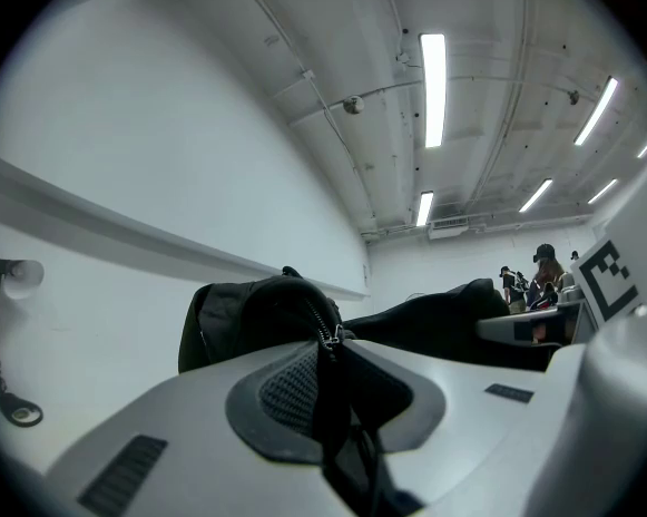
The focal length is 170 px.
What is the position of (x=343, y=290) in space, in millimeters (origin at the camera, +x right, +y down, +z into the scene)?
(293, 466, 2422)

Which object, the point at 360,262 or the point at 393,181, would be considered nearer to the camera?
the point at 393,181

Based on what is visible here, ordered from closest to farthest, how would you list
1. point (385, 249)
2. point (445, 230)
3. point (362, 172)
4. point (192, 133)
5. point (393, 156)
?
point (192, 133)
point (393, 156)
point (362, 172)
point (445, 230)
point (385, 249)

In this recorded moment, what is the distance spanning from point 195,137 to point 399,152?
243.9 centimetres

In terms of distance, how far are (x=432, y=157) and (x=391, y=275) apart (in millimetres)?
2898

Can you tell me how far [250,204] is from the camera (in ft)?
3.192

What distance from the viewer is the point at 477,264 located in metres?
3.331

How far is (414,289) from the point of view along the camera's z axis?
12.691ft

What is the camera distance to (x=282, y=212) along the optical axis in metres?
1.274

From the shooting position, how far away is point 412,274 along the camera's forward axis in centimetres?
397.0

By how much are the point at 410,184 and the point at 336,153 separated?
1.474 metres

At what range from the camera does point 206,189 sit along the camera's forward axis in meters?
0.704

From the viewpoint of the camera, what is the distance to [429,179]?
102.51 inches

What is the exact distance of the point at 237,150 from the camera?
2.943 ft

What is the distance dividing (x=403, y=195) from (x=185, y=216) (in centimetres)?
333.1

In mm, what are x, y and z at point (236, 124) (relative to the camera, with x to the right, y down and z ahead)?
(-585, -901, 879)

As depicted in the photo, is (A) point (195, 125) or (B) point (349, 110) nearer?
(A) point (195, 125)

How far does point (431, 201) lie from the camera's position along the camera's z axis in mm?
2347

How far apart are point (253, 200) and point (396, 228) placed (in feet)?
11.819

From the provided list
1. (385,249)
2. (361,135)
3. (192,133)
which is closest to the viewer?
(192,133)

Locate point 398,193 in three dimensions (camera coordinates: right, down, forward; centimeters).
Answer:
(141.7, -124.4, 292.5)

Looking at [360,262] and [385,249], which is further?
[385,249]

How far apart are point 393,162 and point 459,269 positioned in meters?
3.153
